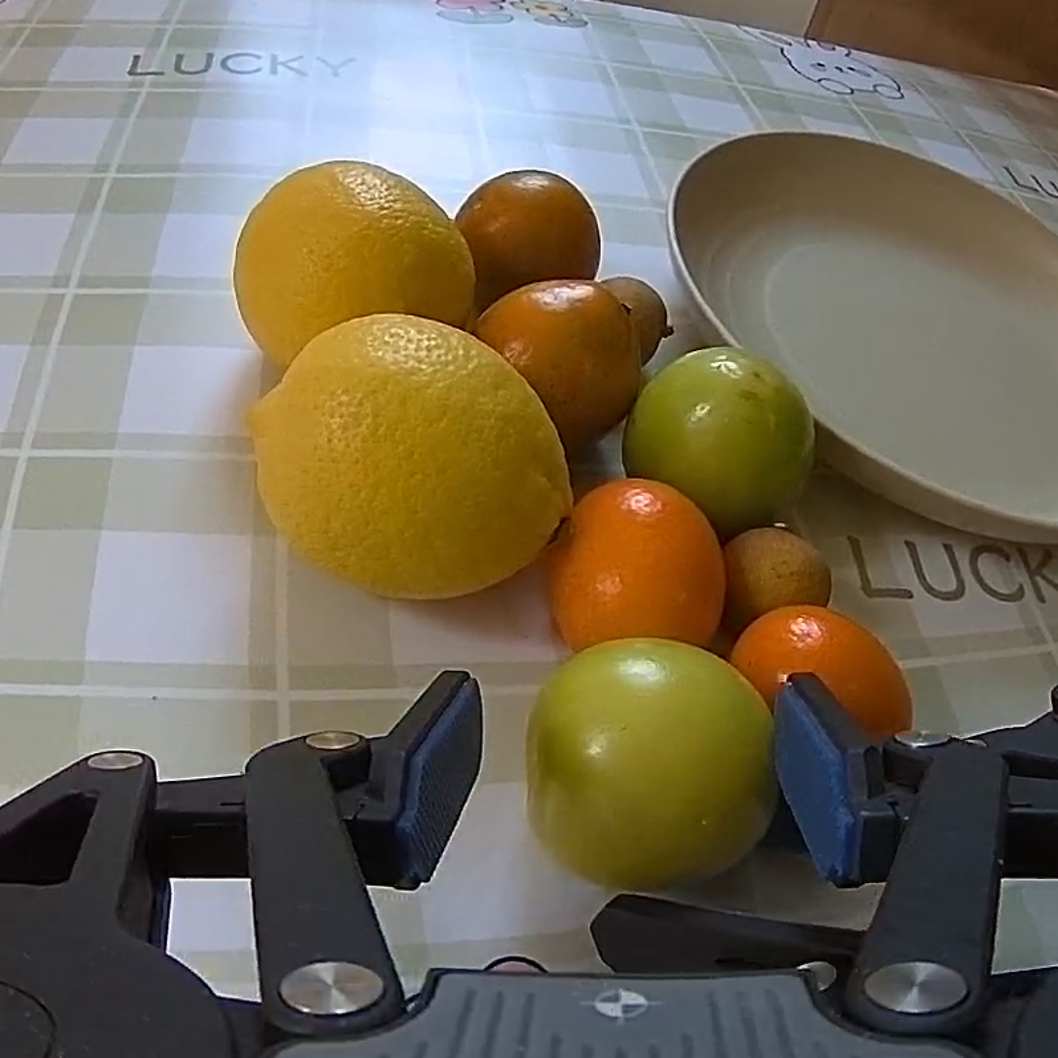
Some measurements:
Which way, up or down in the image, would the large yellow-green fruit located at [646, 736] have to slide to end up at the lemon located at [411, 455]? up
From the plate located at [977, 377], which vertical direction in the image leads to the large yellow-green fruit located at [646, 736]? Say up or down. down
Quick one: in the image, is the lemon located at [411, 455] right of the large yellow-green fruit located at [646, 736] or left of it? left
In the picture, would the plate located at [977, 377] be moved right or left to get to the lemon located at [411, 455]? left
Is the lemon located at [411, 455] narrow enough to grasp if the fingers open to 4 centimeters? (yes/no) no
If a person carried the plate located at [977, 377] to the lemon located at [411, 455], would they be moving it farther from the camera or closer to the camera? closer
